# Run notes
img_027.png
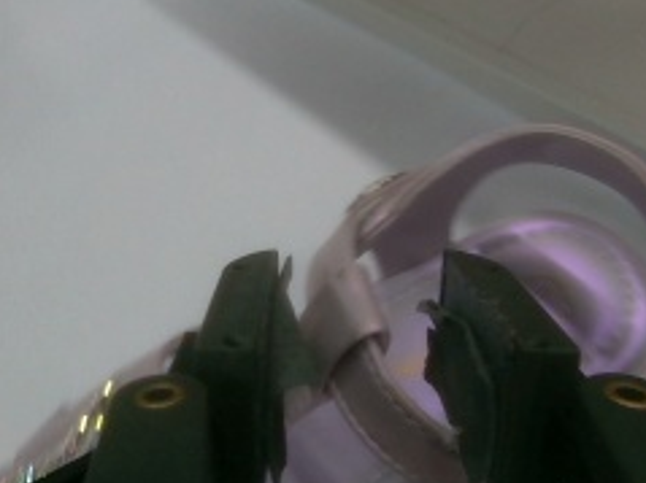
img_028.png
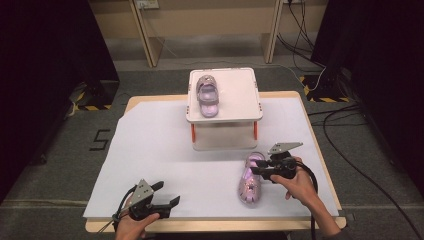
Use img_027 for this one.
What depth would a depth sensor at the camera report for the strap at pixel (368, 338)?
9.4 cm.
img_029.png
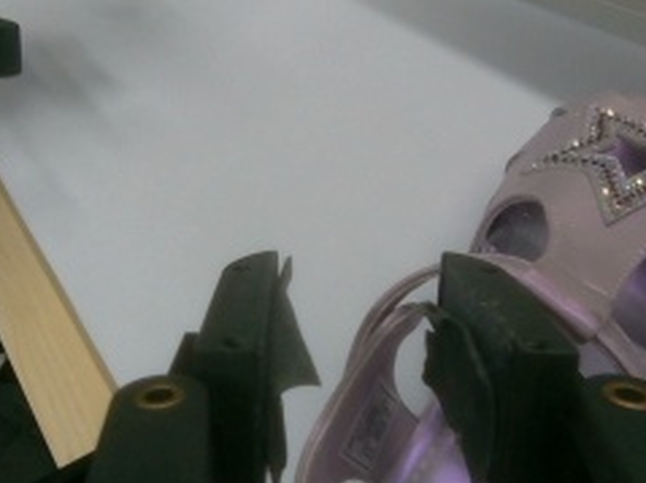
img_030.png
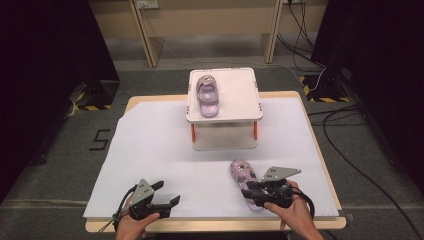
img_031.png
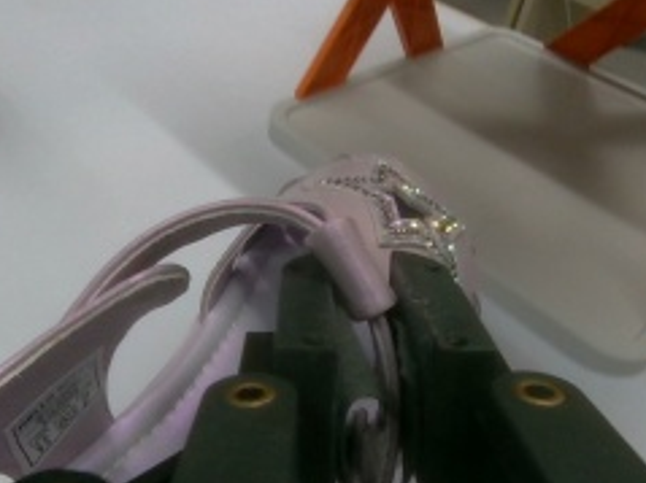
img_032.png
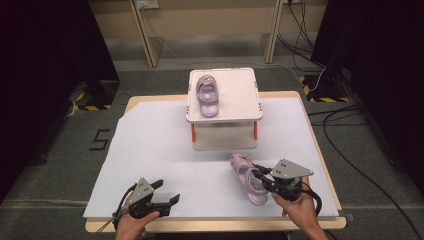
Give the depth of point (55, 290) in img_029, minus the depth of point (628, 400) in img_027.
15.9 cm.
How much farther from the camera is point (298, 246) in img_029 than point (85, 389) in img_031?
8.6 cm.
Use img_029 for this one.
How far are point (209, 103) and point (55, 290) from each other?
10.7 cm.
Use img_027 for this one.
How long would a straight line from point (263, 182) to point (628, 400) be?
15.6 cm.
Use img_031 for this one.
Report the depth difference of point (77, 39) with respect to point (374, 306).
31.3 cm.
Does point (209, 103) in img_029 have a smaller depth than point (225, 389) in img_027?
Nope.
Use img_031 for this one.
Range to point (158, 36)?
42.5 cm.
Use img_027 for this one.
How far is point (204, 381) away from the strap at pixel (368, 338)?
3.1 cm.
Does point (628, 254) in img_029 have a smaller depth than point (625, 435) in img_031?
Yep.
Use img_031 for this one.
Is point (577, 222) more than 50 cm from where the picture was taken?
Nope.
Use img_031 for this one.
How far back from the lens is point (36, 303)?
24.0 cm.
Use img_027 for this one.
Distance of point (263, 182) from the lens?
20.8 cm.
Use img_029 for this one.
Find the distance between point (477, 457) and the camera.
7.8 cm.
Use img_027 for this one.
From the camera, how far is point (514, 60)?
20.6 cm.
